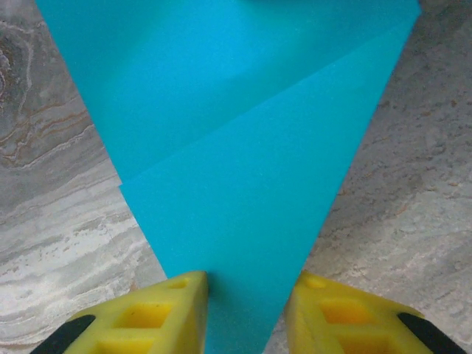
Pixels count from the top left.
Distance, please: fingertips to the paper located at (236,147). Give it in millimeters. 44
